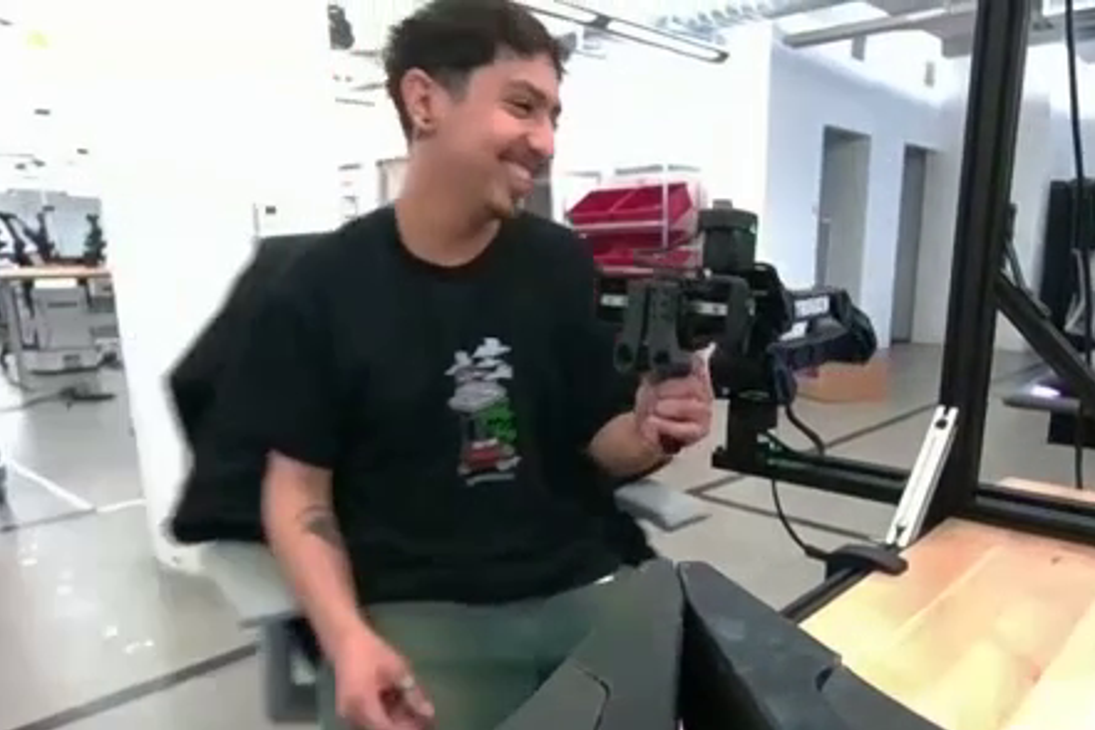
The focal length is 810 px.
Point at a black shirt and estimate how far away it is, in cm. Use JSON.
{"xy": [428, 383], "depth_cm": 76.5}
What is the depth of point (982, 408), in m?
0.768
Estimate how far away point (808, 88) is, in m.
5.332
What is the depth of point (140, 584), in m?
2.695
